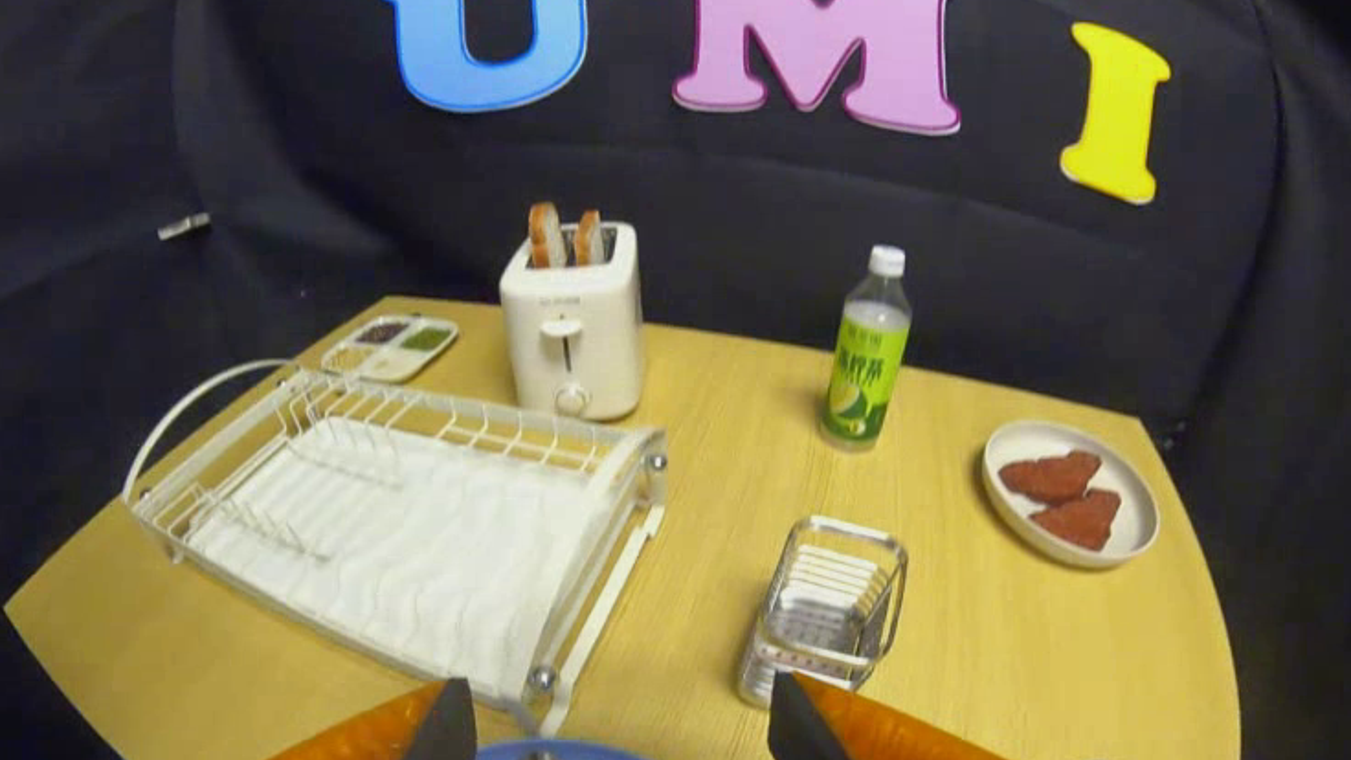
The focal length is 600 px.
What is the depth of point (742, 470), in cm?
51.1
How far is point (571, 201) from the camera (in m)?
0.723
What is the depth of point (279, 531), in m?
0.442
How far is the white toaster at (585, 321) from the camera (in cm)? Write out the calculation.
Real size ≈ 11.9 cm
Opposite edges: (505, 326), (641, 319)
Size in the image = √((641 − 505)² + (326 − 319)²) = 136 px
Distance = focal length × real size / size in the image = 600 × 11.9 / 136 = 52.5 cm
